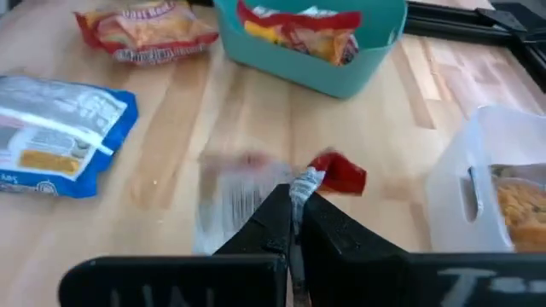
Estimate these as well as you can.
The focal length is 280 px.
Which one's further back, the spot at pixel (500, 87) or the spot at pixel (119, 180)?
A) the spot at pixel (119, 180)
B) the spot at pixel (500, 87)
B)
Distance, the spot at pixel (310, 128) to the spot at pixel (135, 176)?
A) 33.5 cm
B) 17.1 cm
B)
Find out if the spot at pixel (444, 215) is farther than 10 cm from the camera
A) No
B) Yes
B)
